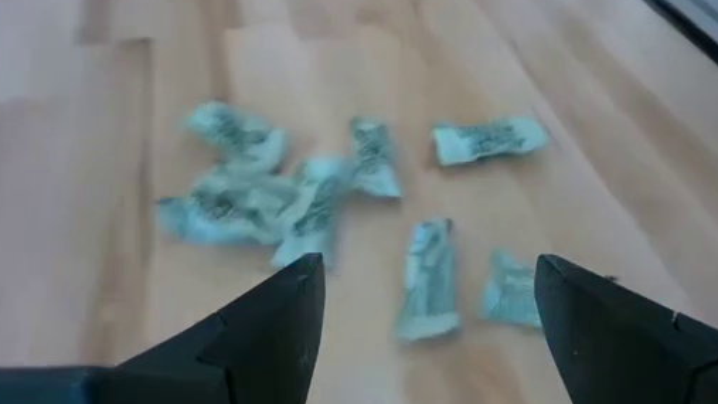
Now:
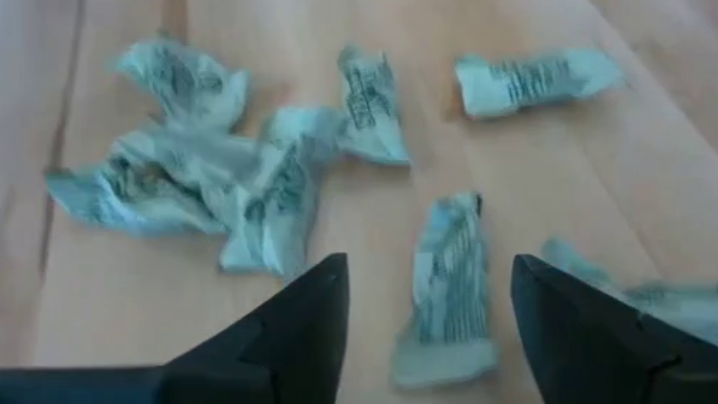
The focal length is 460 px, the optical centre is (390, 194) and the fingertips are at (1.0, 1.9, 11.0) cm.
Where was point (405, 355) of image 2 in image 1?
[402, 321]
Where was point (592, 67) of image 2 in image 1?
[529, 131]
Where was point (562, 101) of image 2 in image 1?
[508, 154]
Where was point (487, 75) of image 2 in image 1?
[455, 135]
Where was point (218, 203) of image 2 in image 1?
[272, 223]
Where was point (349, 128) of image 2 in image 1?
[359, 173]
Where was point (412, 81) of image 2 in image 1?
[401, 139]
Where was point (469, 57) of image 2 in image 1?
[443, 124]
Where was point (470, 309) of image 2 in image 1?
[444, 293]
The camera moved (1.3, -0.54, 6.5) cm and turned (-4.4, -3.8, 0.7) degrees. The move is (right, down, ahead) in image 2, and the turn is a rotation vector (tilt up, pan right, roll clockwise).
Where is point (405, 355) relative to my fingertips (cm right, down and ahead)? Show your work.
Same point in image 1: (402, 321)
Lens distortion: small
Corrected for the turn = (402, 321) rotated by (4.4, 3.8, -0.7) degrees = (433, 284)
Parallax in y = 284 - 355 = -71 px
Pixels from centre = 284 - 194 = 90 px
Depth = (focal length * move down - pixels from centre * move ahead) / parallax = (460 * (-0.54) - 90 * 6.5) / (-71) = (-248.4 - 585) / (-71) = -833.4 / (-71) = 11.7 cm
Right of the camera = (x - centre x) * depth / focal length = (405 - 390) * 11.7 / 460 = 0.4 cm
Down from the camera = (y - centre y) * depth / focal length = (355 - 194) * 11.7 / 460 = 4.1 cm
Offset = (right, down, depth) - fingertips = (0.4, 4.1, 11.7) - (1.0, 1.9, 11.0) = (-0.6, 2.2, 0.7) cm
Between the fingers? no
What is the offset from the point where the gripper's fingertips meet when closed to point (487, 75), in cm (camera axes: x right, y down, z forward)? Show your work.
Same point in image 1: (455, 135)
Lens distortion: small
Corrected for the turn = (455, 135) rotated by (4.4, 3.8, -0.7) degrees = (487, 97)
Parallax in y = 97 - 75 = 22 px
Pixels from centre = 97 - 194 = -97 px
Depth = (focal length * move down - pixels from centre * move ahead) / parallax = (460 * (-0.54) - (-97) * 6.5) / 22 = (-248.4 - (-630.5)) / 22 = 382.1 / 22 = 17.4 cm
Right of the camera = (x - centre x) * depth / focal length = (487 - 390) * 17.4 / 460 = 3.7 cm
Down from the camera = (y - centre y) * depth / focal length = (75 - 194) * 17.4 / 460 = -4.5 cm
Offset = (right, down, depth) - fingertips = (3.7, -4.5, 17.4) - (1.0, 1.9, 11.0) = (2.7, -6.4, 6.4) cm
Between the fingers? no
